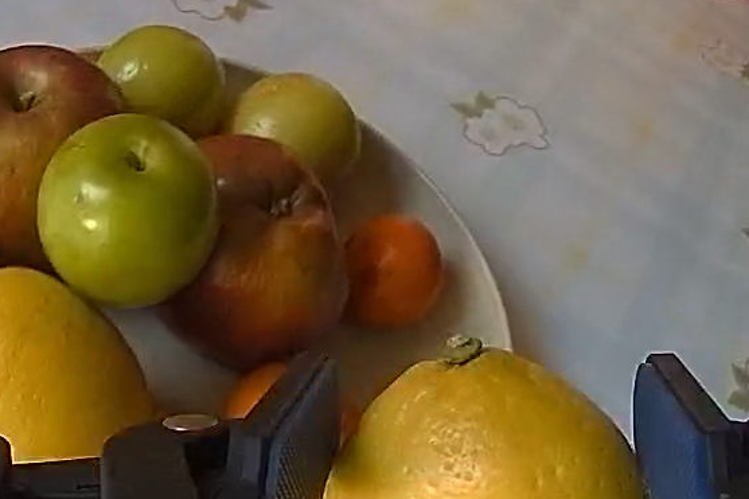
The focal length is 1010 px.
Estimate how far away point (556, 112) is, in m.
0.46
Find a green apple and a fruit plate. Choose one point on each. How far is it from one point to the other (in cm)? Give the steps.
Green apple: pixel (124, 191), depth ≈ 21.9 cm
Fruit plate: pixel (385, 179), depth ≈ 34.9 cm
Offset in the image plane ≈ 4.8 cm
Depth offset = 34.9 - 21.9 = 13.0 cm
Straight-line distance = sqrt(offset in the image plane^2 + depth offset^2) = sqrt(4.8^2 + 13.0^2) = 13.9 cm
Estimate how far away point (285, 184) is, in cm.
27.1
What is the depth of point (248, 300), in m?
0.26
